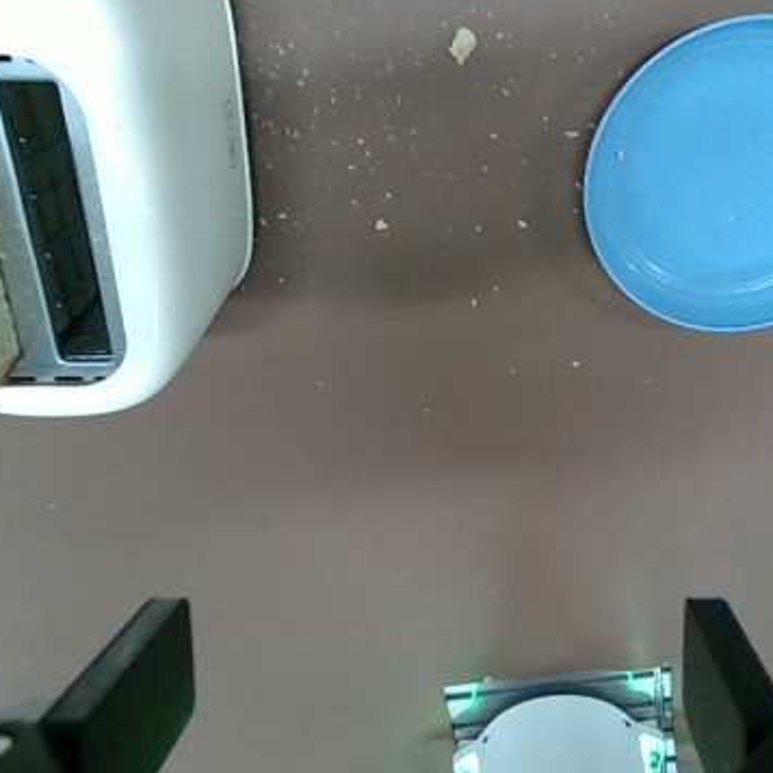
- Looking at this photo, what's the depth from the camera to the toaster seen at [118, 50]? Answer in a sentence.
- Seen from the camera, the toaster seen at [118, 50] lies at a depth of 331 millimetres.
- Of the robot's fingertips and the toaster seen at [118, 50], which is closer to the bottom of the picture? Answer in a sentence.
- The robot's fingertips are closer to the bottom edge than the toaster seen at [118, 50].
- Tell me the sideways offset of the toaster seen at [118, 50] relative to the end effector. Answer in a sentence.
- In the left-right direction, the toaster seen at [118, 50] is displaced from the claw by 140 millimetres to the left.
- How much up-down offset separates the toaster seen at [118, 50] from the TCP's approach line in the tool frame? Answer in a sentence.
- In gripper coordinates, the vertical delta from the gripper's pointing axis to the toaster seen at [118, 50] is 146 millimetres up.
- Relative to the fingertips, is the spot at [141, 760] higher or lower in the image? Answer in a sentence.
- In the image, the spot at [141, 760] appears lower than the fingertips.
